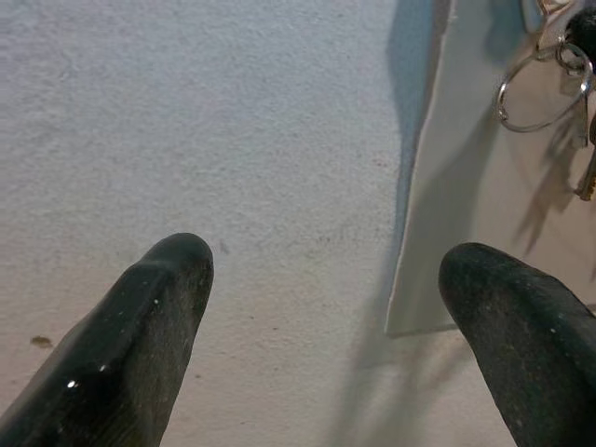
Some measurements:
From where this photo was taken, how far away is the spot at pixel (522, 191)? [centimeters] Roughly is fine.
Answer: 23 cm
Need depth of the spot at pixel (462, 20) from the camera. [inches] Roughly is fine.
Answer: 7 in
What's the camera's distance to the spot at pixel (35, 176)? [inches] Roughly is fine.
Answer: 6 in
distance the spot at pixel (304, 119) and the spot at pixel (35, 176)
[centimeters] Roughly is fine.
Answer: 12 cm
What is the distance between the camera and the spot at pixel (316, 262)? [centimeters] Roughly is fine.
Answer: 21 cm
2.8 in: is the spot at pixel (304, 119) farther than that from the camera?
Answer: Yes
